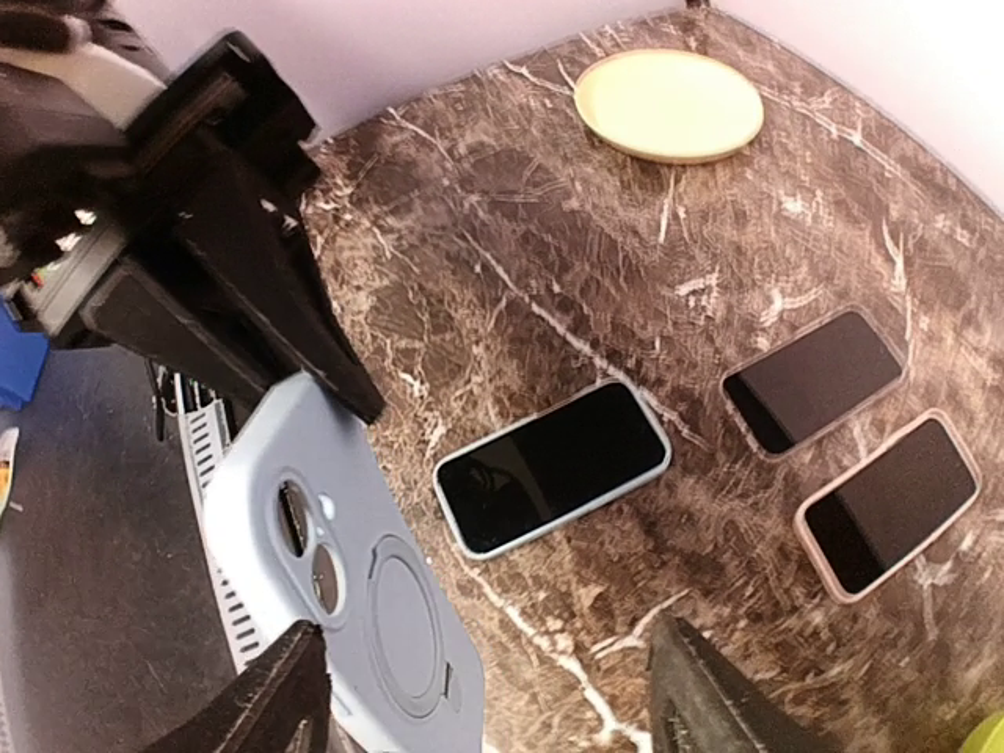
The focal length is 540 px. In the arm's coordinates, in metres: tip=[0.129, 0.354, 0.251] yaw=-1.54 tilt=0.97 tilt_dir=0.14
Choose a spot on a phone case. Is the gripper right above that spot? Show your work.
Phone case: pixel (656, 471)
Where the gripper would land: (555, 652)
Error right in the image ≈ 0.069 m
Error up in the image ≈ 0.110 m
Image right, in the arm's axes = (cos(yaw), sin(yaw)) = (cos(-1.54), sin(-1.54)) = (0.031, -1.000)
Image up, in the arm's axes = (-sin(yaw), cos(yaw)) = (1.000, 0.031)
Move = error right × image right + error up × image up = 0.069 × (0.031, -1.000) + 0.110 × (1.000, 0.031) = (0.112, -0.066) m
Goal = tip + move = (0.129, 0.354) + (0.112, -0.066) = (0.241, 0.288) m
Distance to move = √(0.112² + (-0.066)²) = 0.130 m
Lined up (within 0.02 m)? 0.130 ≥ 0.02, so no
